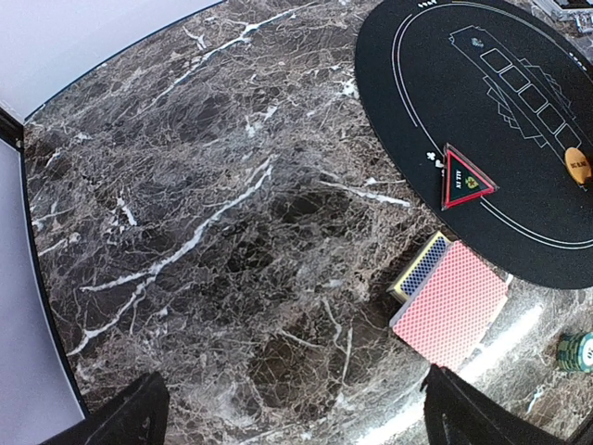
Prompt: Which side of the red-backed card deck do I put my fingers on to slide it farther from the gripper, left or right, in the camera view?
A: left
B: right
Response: A

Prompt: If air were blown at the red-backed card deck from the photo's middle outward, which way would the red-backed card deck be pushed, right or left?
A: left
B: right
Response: B

